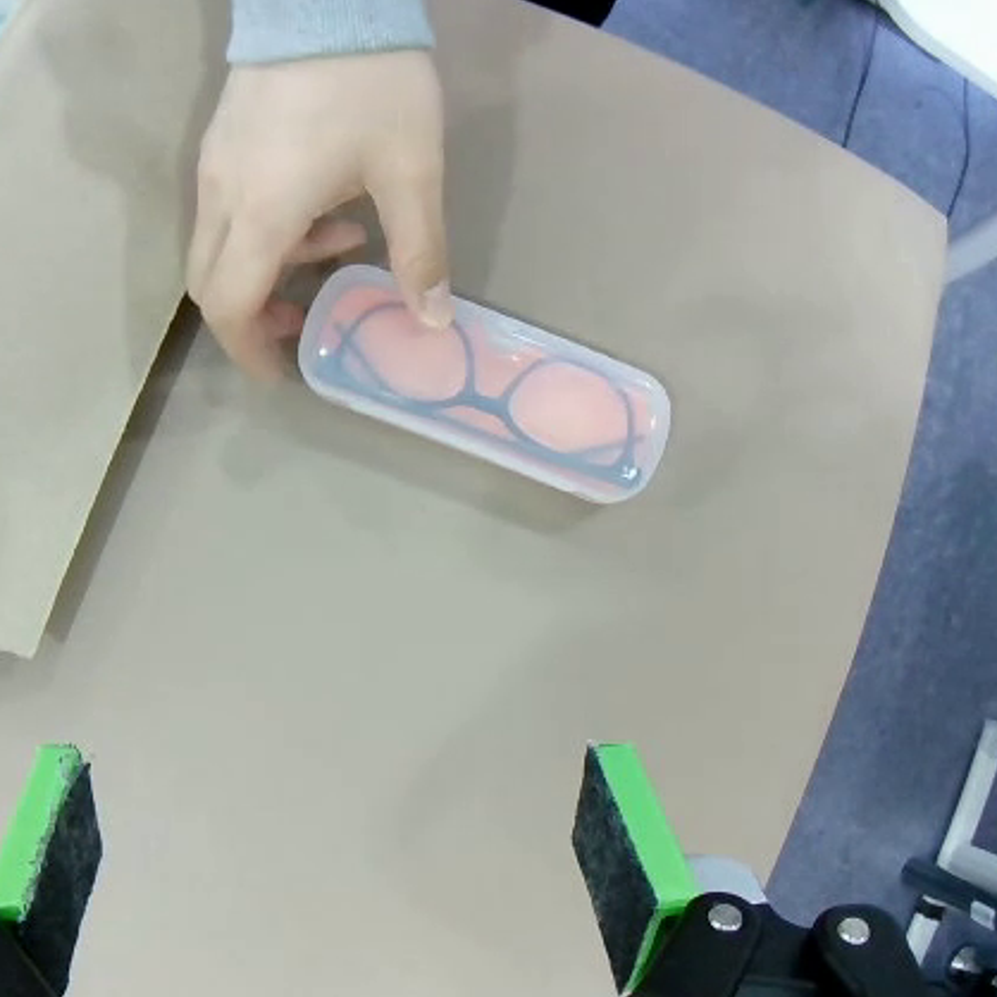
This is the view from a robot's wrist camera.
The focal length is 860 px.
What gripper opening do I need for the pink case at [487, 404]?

6.3 cm

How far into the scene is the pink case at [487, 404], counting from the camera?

36.0 cm

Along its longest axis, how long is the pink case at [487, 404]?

16.5 cm

